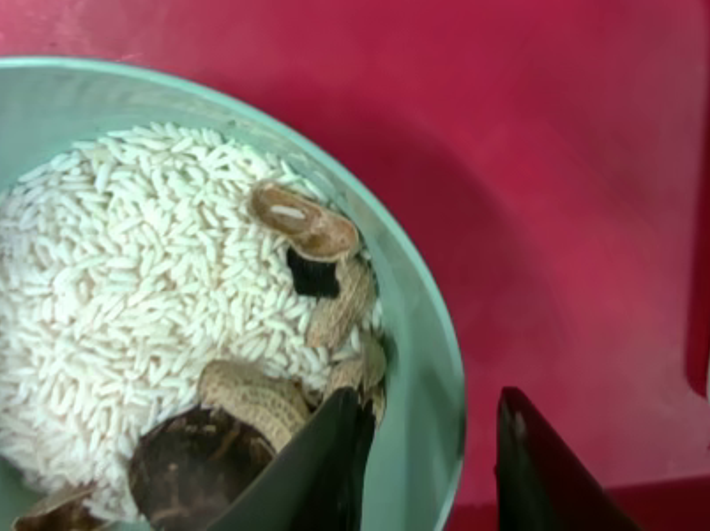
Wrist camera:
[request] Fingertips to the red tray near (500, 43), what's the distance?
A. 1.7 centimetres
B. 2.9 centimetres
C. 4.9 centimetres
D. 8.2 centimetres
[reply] D.
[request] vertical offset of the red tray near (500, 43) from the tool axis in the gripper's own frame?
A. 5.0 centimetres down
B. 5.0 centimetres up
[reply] B.
